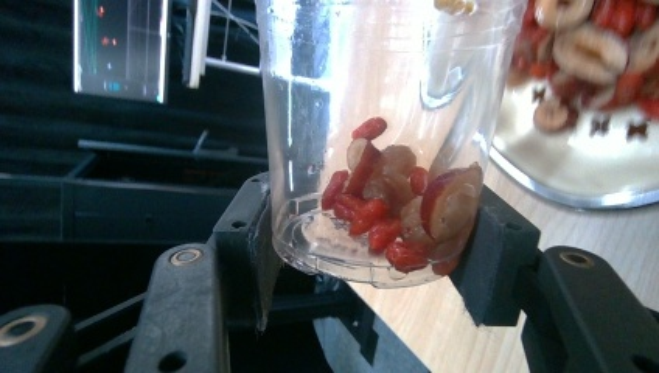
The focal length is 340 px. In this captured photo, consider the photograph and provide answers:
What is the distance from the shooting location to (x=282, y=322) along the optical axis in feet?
4.56

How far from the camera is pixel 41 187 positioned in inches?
45.07

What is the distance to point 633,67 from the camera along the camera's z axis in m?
0.10

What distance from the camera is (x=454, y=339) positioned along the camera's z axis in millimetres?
307

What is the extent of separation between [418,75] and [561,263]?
4.7 centimetres

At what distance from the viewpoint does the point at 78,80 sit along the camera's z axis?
4.543ft

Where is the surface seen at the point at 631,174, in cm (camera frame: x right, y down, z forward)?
(9.7, -0.4, 10.7)

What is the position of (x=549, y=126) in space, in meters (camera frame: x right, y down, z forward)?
(0.088, -0.024, 0.134)

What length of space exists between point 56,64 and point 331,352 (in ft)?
6.00

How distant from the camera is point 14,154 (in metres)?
1.50

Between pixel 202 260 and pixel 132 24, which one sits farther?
pixel 132 24

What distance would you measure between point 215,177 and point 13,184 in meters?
0.78

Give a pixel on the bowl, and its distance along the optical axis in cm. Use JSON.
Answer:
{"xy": [591, 170], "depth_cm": 11.7}

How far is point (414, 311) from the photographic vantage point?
0.35m

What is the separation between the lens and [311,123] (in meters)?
0.07

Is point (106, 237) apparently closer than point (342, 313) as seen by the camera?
Yes

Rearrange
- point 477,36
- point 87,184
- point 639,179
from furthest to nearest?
1. point 87,184
2. point 639,179
3. point 477,36

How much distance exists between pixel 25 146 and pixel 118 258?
2.689ft
